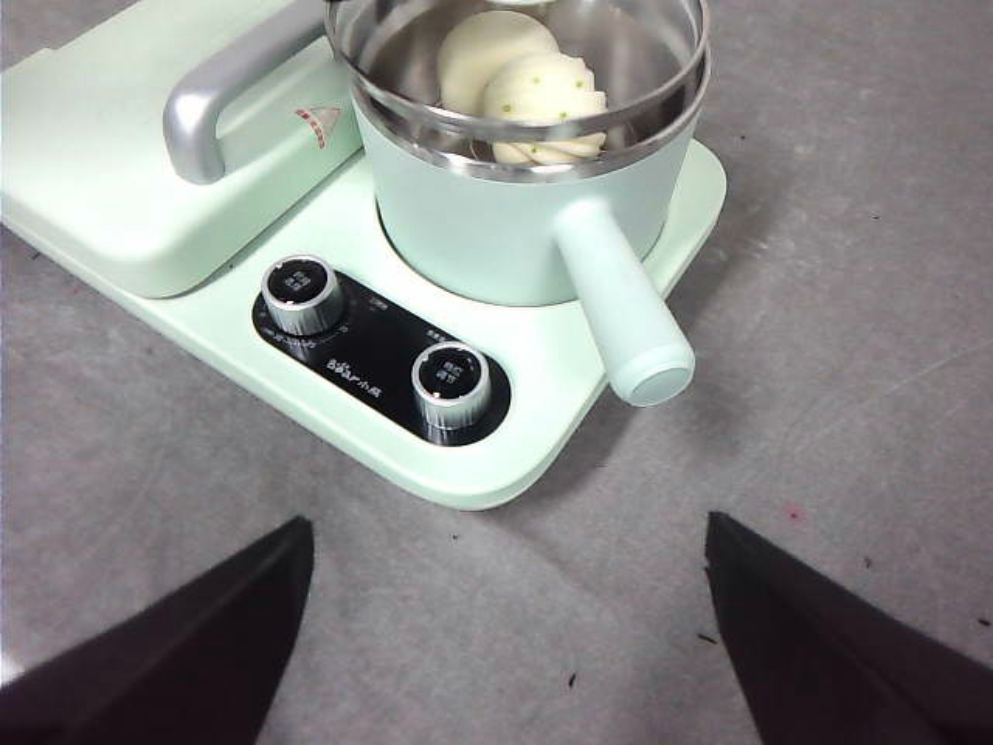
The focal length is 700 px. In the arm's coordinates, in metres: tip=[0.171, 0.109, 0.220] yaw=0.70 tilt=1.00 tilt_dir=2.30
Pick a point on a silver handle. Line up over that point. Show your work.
Silver handle: pixel (197, 100)
Spot straight below the gripper: (528, 736)
Gap right in the picture: about -0.142 m
Gap up in the picture: about 0.229 m
Picture right, in the arm's axes = (cos(yaw), sin(yaw)) = (cos(0.70), sin(0.70)) = (0.765, 0.644)
Picture up, in the arm's axes = (-sin(yaw), cos(yaw)) = (-0.644, 0.765)
Move = gap right * picture right + gap up * picture up = -0.142 * (0.765, 0.644) + 0.229 * (-0.644, 0.765) = (-0.256, 0.084) m
Target = tip + move = (0.171, 0.109) + (-0.256, 0.084) = (-0.085, 0.193) m
Length of the move = sqrt((-0.256)^2 + 0.084^2) = 0.269 m
Already lined up (within 0.02 m)? 0.269 >= 0.02, so no
